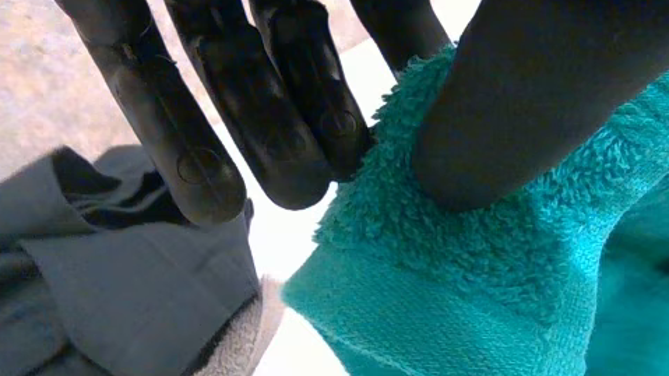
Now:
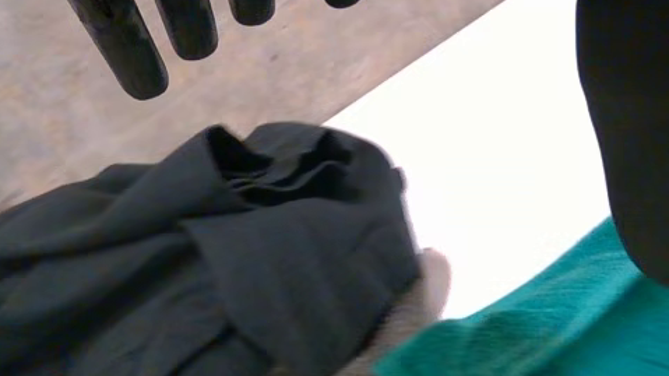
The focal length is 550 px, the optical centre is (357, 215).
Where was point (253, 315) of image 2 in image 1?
[93, 332]
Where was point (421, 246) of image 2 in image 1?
[258, 272]
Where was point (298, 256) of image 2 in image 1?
[140, 276]
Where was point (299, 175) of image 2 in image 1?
[143, 196]
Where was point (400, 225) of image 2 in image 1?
[241, 249]
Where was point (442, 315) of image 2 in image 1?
[275, 337]
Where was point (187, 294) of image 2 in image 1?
[24, 313]
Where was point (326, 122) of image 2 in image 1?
hidden
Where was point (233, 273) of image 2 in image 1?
[74, 292]
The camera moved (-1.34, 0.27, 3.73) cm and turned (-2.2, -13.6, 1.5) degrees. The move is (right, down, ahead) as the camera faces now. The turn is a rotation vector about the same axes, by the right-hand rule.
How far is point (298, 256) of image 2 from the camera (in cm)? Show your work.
In image 1: (140, 276)
Lens distortion: small
With the camera's turn undone = (140, 276) rotated by (2.2, 13.6, -1.5) degrees = (282, 255)
Shift in x = 282 - 298 = -16 px
Pixels from centre = 282 - 357 = -75 px
Depth = (focal length * move right - pixels from centre * move ahead) / shift = (550 * (-1.34) - (-75) * 3.73) / (-16) = (-737 - (-279.75)) / (-16) = -457.25 / (-16) = 28.6 cm
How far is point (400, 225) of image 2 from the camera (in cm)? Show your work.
In image 1: (241, 249)
Lens distortion: small
With the camera's turn undone = (241, 249) rotated by (2.2, 13.6, -1.5) degrees = (374, 229)
Shift in x = 374 - 400 = -26 px
Pixels from centre = 374 - 357 = 17 px
Depth = (focal length * move right - pixels from centre * move ahead) / shift = (550 * (-1.34) - 17 * 3.73) / (-26) = (-737 - 63.41) / (-26) = -800.41 / (-26) = 30.8 cm
